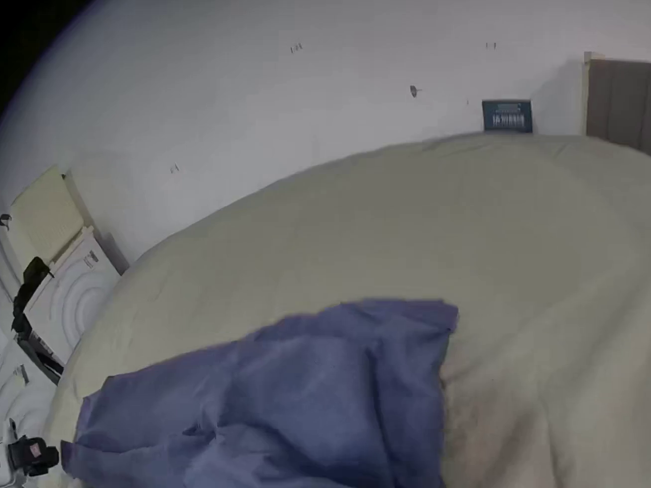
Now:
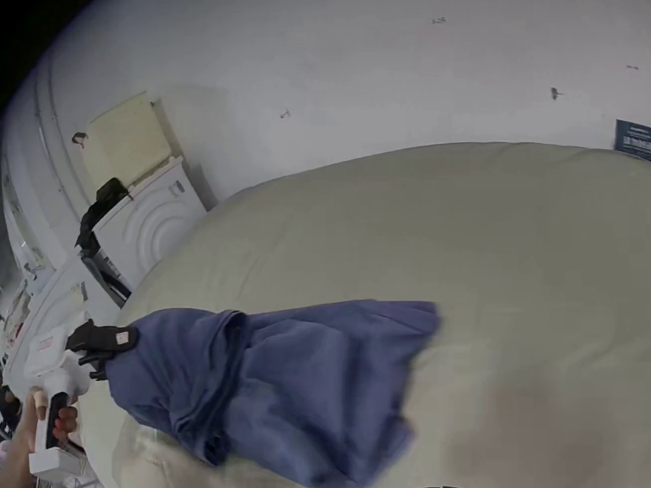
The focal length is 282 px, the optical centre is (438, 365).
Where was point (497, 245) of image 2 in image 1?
[305, 254]
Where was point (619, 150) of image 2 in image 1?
[489, 130]
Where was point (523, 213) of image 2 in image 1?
[343, 215]
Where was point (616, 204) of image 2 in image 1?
[450, 177]
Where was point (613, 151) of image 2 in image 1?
[482, 132]
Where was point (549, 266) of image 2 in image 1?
[344, 259]
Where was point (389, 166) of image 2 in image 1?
[258, 202]
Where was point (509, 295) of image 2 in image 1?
[298, 298]
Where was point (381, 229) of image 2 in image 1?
[225, 266]
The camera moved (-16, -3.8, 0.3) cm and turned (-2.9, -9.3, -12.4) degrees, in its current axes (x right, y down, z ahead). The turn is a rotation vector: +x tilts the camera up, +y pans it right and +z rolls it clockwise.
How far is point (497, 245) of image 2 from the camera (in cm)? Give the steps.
In image 1: (305, 254)
Lens distortion: too large to triangulate
Estimated depth ≈ 34.1 cm
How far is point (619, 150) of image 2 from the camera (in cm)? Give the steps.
In image 1: (489, 130)
Lens distortion: too large to triangulate
Estimated depth ≈ 65.6 cm
